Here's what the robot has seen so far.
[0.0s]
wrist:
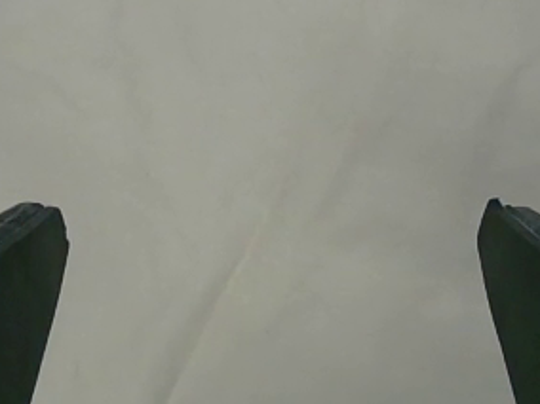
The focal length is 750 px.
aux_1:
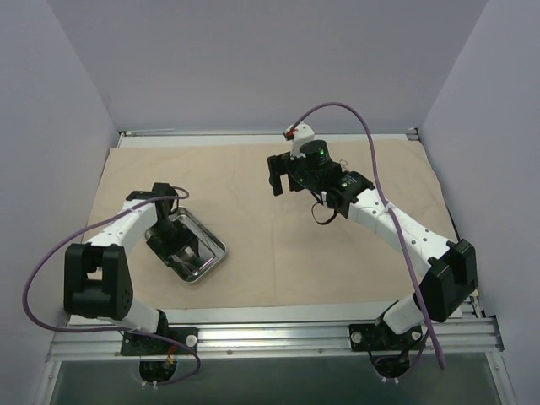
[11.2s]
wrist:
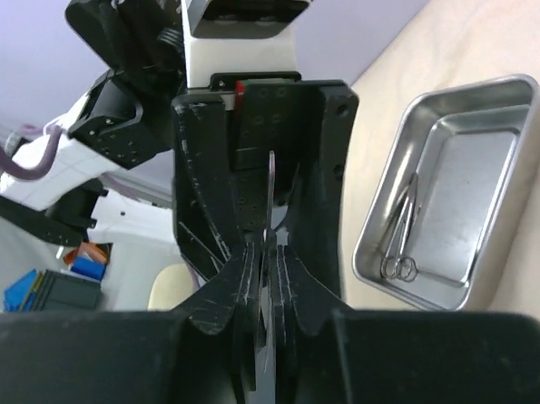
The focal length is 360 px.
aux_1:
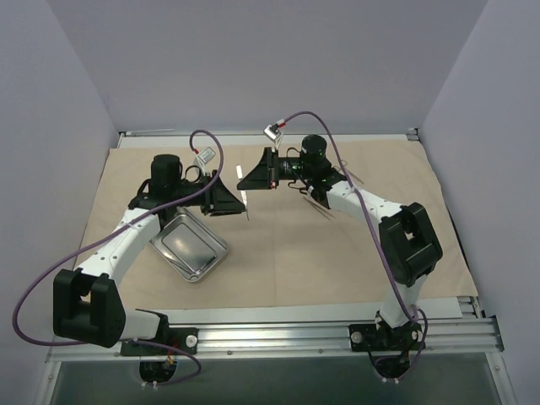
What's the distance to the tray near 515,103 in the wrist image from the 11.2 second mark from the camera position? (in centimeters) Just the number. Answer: 36.0
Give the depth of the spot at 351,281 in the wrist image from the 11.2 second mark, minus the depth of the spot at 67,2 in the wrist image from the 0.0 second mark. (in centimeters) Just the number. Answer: 8.3
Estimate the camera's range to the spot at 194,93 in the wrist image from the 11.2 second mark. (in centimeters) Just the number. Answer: 17.0
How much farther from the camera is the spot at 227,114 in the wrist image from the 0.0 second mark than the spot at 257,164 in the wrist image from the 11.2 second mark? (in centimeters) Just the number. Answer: 19.2
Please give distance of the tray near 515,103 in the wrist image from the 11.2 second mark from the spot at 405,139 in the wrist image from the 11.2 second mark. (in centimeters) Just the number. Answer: 12.6
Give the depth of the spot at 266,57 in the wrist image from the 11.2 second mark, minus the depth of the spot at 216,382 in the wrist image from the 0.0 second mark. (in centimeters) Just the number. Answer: -19.7
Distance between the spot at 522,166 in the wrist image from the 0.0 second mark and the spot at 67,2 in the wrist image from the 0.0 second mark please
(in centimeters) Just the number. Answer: 25.3
